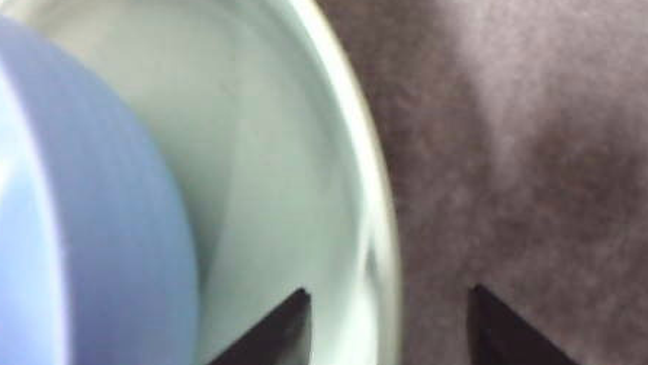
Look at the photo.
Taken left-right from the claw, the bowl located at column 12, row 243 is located 9.7 cm left.
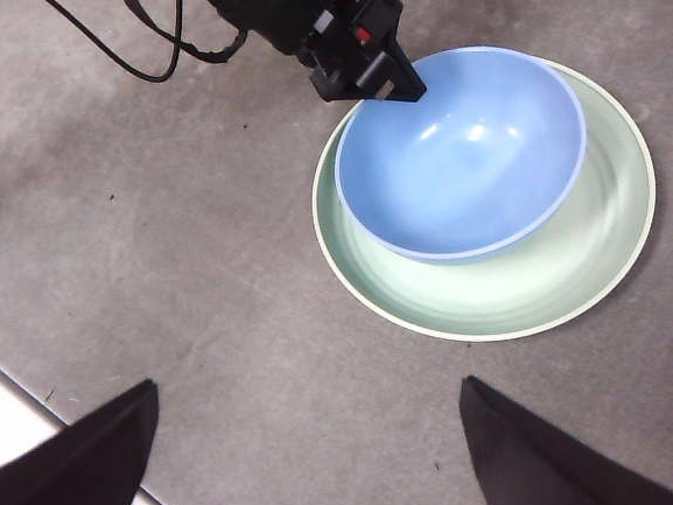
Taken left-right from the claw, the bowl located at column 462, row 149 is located 10.2 cm right.
